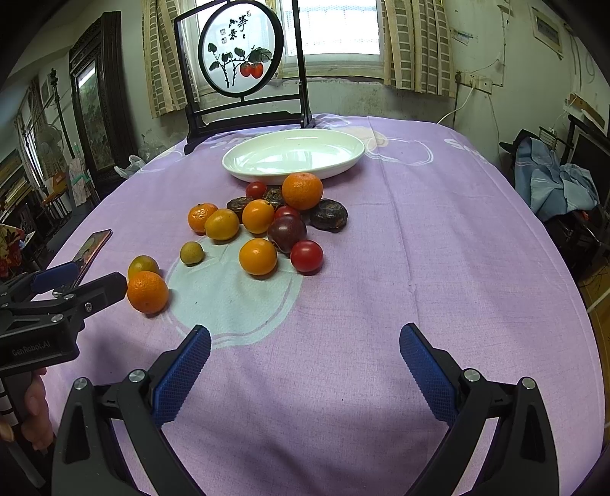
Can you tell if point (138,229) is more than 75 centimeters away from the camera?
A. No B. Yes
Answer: A
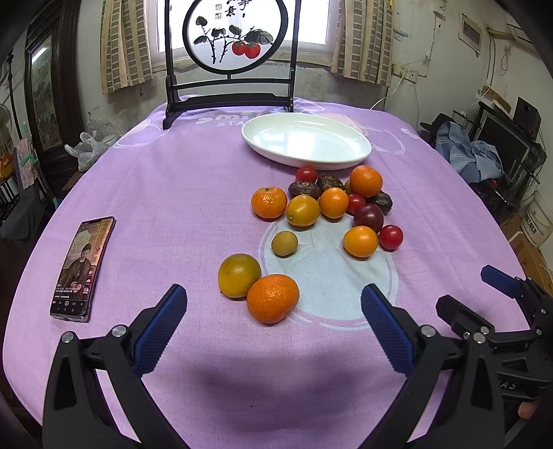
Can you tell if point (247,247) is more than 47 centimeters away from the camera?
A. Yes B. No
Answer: B
